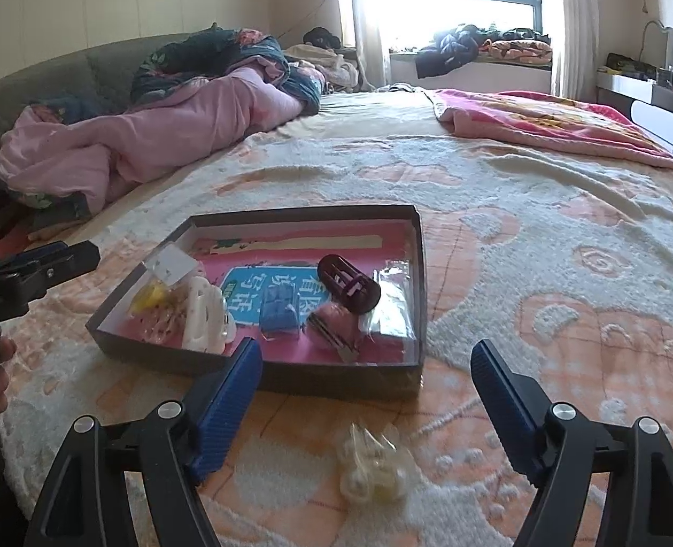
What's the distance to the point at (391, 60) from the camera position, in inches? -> About 91.4 inches.
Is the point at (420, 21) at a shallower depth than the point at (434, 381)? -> Nope.
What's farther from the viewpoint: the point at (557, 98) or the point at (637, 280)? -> The point at (557, 98).
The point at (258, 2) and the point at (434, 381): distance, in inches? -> About 126.4 inches.
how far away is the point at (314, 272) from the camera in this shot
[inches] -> About 13.1 inches.
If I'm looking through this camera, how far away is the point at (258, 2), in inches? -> About 83.2 inches.
